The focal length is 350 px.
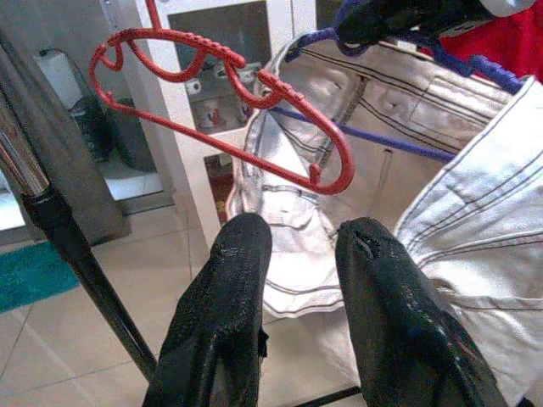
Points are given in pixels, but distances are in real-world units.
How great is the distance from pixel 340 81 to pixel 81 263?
313 mm

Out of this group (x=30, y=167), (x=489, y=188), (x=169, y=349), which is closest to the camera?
(x=169, y=349)

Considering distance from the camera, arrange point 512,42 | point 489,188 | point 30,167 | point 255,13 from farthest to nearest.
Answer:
point 255,13 → point 512,42 → point 30,167 → point 489,188

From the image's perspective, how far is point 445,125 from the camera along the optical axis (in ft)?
0.963

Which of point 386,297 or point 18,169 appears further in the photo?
point 18,169

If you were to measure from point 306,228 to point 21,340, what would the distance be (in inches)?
40.04

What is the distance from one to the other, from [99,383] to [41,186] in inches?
31.56

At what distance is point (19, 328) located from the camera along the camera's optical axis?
1.011m

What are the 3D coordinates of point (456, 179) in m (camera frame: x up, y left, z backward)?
(0.014, -0.109, -0.207)

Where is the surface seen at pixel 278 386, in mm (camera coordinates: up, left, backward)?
(-453, -10, -851)

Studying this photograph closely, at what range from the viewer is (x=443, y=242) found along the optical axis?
225 millimetres

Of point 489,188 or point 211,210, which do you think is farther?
point 211,210

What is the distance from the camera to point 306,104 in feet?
0.574

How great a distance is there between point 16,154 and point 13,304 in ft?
3.573

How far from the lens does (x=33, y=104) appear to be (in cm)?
94.7

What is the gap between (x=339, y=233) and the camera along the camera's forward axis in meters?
0.098

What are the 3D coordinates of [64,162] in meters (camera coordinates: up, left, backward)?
(0.125, 0.641, -1.049)

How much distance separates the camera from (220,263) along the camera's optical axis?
0.241 ft

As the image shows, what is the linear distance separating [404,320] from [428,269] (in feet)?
0.639

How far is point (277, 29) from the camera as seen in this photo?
83.0 cm

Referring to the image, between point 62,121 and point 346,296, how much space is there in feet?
3.752

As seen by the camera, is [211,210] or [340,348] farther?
[211,210]

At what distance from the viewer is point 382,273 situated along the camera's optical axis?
0.071m
